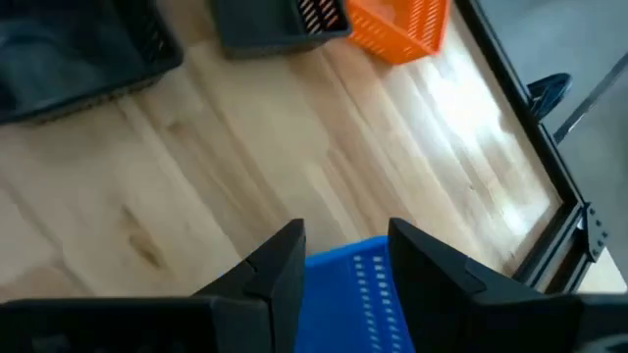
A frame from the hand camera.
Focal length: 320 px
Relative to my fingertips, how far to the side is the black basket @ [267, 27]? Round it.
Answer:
Approximately 0.06 meters to the left.
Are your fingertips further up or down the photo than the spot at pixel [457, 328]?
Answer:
The fingertips are further up in the photo.
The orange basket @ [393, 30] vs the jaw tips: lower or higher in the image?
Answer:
The orange basket @ [393, 30] is higher in the image.
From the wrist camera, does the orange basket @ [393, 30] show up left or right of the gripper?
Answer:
My answer: right.
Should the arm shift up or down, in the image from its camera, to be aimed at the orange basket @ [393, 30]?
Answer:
Camera frame says up.
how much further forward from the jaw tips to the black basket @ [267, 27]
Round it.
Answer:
It's 0.23 meters.
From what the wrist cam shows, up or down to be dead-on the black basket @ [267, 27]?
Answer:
Needs to go up.
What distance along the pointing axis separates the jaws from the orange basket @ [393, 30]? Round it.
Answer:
About 0.23 meters, forward only.
